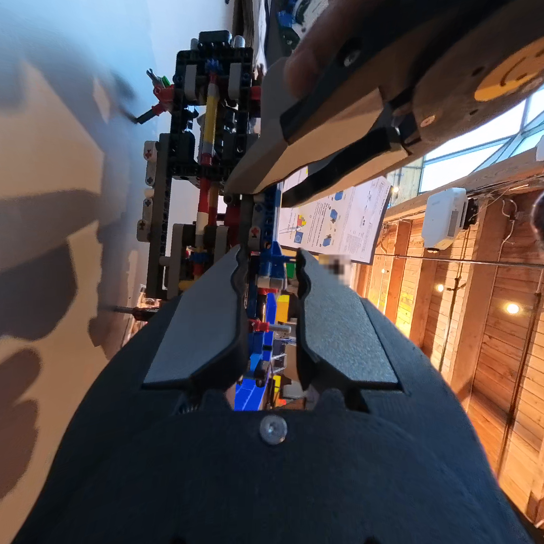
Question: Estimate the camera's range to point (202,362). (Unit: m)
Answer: Relative to the camera, point (202,362) sits at a depth of 0.067 m.

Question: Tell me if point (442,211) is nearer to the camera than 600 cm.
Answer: yes

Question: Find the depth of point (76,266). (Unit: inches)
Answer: In this image, the depth of point (76,266) is roughly 5.5 in.

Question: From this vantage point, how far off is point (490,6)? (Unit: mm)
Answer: Point (490,6) is at a depth of 67 mm.

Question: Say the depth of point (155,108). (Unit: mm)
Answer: Along the camera's viewing axis, point (155,108) is 172 mm out.

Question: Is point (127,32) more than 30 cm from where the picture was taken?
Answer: no

